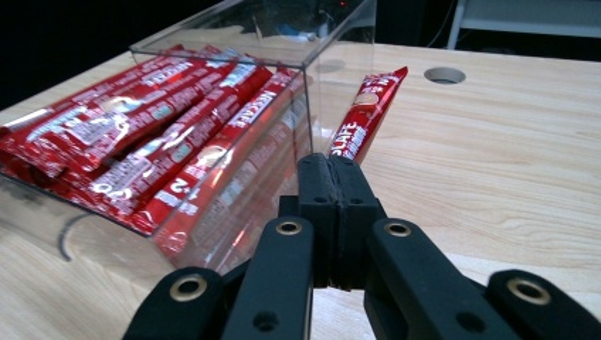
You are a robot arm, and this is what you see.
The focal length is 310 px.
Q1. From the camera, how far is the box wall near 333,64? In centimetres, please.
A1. 24.0

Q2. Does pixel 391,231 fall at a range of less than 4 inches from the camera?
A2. yes

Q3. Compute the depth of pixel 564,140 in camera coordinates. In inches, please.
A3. 11.1

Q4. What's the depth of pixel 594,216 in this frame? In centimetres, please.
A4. 22.1

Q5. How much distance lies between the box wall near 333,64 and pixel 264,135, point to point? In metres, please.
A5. 0.094

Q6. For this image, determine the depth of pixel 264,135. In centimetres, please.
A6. 18.6

